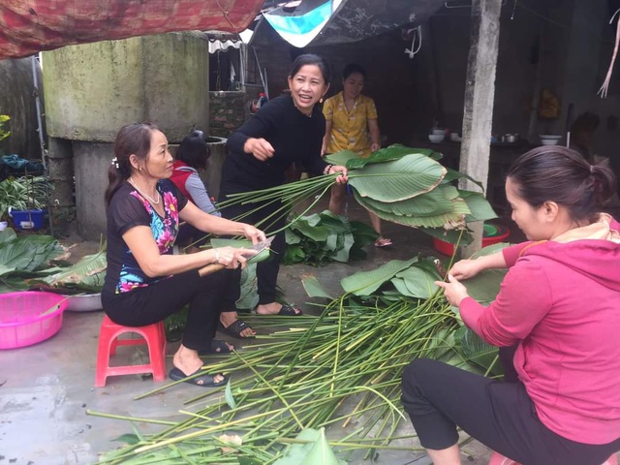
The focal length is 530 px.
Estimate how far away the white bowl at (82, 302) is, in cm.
329.1
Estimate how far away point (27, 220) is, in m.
4.90
